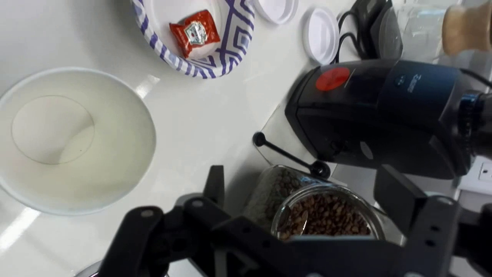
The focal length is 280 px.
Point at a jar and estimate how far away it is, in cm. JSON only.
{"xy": [323, 210], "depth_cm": 39.2}
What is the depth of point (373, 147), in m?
0.390
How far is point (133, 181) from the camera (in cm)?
19.1
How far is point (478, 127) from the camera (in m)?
0.312
